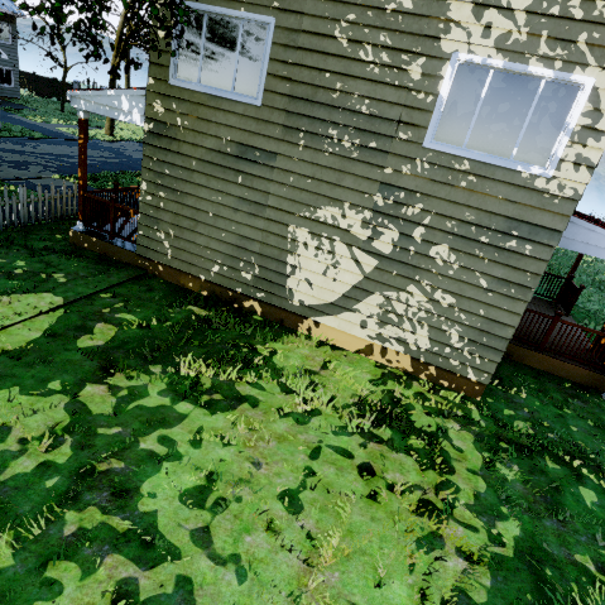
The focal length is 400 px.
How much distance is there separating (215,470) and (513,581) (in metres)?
3.58

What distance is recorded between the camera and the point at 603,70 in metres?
5.55

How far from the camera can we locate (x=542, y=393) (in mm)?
8579

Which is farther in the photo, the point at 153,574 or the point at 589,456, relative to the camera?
the point at 589,456

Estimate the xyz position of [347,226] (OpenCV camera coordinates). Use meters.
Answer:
(0.85, -1.42, 7.48)

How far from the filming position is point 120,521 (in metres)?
4.20

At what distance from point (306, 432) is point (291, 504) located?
1.24 meters

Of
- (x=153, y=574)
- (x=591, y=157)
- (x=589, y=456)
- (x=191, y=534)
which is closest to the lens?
(x=153, y=574)

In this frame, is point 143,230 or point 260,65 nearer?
point 260,65

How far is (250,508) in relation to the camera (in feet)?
15.3

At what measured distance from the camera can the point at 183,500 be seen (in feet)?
14.9

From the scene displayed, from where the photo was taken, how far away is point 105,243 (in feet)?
31.5

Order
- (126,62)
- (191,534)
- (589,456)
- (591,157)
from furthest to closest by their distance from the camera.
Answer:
(126,62)
(589,456)
(591,157)
(191,534)

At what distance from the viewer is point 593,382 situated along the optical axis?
930 cm

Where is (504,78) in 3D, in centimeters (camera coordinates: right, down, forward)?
(304, -337, 599)

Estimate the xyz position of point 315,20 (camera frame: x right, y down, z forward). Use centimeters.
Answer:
(21, -465, 652)

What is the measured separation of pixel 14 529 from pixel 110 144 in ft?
86.1

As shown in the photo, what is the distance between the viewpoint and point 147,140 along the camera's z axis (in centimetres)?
829

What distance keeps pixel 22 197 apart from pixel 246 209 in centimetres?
636

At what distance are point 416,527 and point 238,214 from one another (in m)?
6.15

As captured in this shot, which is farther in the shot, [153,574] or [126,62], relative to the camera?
[126,62]

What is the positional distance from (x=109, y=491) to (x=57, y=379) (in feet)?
7.01

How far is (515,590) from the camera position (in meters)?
4.51
